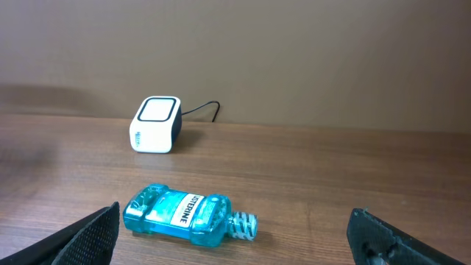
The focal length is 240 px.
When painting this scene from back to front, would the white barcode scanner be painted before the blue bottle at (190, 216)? yes
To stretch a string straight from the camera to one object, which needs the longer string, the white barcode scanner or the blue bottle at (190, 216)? the white barcode scanner
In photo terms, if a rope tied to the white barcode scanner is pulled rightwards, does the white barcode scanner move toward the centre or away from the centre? toward the centre
